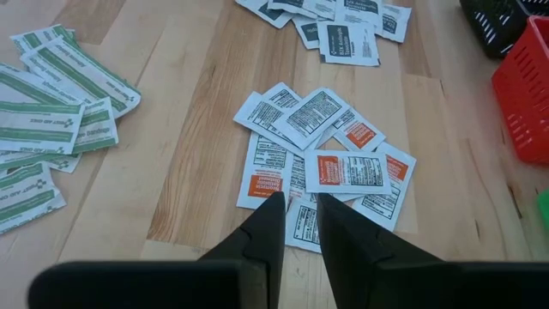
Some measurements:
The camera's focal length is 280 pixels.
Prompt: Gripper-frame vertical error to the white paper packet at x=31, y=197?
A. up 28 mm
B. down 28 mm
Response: B

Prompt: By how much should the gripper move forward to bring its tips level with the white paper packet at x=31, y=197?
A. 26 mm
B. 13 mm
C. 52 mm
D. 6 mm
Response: C

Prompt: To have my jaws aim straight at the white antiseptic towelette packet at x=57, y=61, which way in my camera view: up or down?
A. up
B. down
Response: A

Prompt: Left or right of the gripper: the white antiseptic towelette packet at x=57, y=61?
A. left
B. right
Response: A

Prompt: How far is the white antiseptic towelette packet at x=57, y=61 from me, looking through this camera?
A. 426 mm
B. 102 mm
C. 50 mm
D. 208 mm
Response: D

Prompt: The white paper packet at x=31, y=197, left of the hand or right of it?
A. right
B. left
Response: B

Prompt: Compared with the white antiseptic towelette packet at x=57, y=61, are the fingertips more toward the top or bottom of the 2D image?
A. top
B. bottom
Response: B

